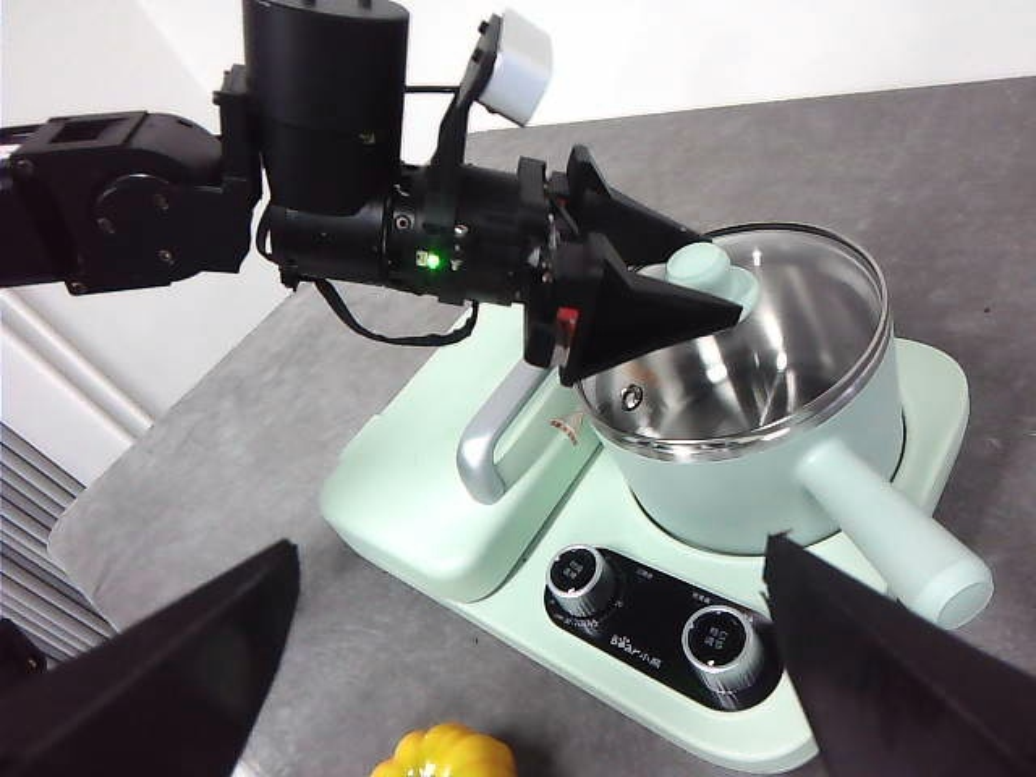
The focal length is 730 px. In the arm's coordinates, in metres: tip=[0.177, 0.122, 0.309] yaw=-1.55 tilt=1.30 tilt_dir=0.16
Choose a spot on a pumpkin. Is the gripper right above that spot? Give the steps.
Pumpkin: at (445, 755)
Spot straight below the gripper: below the image
Gap right in the image ≈ -0.162 m
Gap up in the image ≈ 0.098 m
Image right, in the arm's axes = (cos(yaw), sin(yaw)) = (cos(-1.55), sin(-1.55)) = (0.021, -1.000)
Image up, in the arm's axes = (-sin(yaw), cos(yaw)) = (1.000, 0.021)
Move = gap right × image right + gap up × image up = -0.162 × (0.021, -1.000) + 0.098 × (1.000, 0.021) = (0.095, 0.164) m
New position = tip + move = (0.177, 0.122) + (0.095, 0.164) = (0.272, 0.286) m
Distance to move = √(0.095² + 0.164²) = 0.190 m
Lined up (within 0.02 m)? 0.190 ≥ 0.02, so no
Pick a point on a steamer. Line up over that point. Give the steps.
Steamer: at (761, 455)
Spot straight below the gripper: below the image
Gap right in the image ≈ 0.037 m
Gap up in the image ≈ 0.150 m
Image right, in the arm's axes = (cos(yaw), sin(yaw)) = (cos(-1.55), sin(-1.55)) = (0.021, -1.000)
Image up, in the arm's axes = (-sin(yaw), cos(yaw)) = (1.000, 0.021)
Move = gap right × image right + gap up × image up = 0.037 × (0.021, -1.000) + 0.150 × (1.000, 0.021) = (0.151, -0.034) m
New position = tip + move = (0.177, 0.122) + (0.151, -0.034) = (0.328, 0.088) m
Distance to move = √(0.151² + (-0.034)²) = 0.155 m
Lined up to begin with (within 0.02 m)? 0.155 ≥ 0.02, so no
